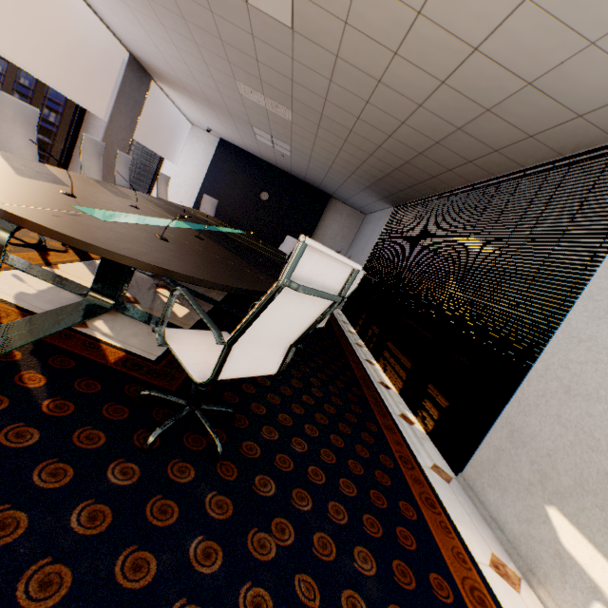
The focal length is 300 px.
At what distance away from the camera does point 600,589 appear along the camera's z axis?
1.47 meters

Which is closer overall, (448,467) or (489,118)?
(448,467)

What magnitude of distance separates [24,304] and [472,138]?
14.3 feet

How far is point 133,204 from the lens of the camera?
3119 millimetres

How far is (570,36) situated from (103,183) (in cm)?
437

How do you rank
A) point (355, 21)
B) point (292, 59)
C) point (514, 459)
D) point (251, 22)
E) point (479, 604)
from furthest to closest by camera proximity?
1. point (292, 59)
2. point (251, 22)
3. point (355, 21)
4. point (514, 459)
5. point (479, 604)

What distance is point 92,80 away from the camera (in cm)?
599

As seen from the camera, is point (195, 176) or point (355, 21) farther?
point (195, 176)

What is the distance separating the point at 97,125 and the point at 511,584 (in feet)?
28.8

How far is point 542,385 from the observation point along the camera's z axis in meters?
2.17

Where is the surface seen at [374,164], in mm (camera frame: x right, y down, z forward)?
(1294, -2545, 5559)

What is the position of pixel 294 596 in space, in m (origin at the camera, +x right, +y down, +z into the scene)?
(-0.03, 1.07, 1.11)

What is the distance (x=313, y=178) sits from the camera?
29.6ft

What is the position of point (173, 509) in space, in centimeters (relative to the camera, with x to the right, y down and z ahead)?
(-52, 81, 120)

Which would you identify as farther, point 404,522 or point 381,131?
point 381,131

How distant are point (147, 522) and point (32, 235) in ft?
11.2

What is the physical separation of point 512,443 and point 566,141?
8.74 feet

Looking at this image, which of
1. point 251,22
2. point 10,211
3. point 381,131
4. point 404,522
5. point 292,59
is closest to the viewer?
point 10,211

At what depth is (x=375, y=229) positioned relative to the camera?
8508 millimetres

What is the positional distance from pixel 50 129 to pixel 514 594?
7955 centimetres

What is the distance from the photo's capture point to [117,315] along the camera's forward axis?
2.43m

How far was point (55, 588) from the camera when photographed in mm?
849

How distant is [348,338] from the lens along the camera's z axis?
215 inches
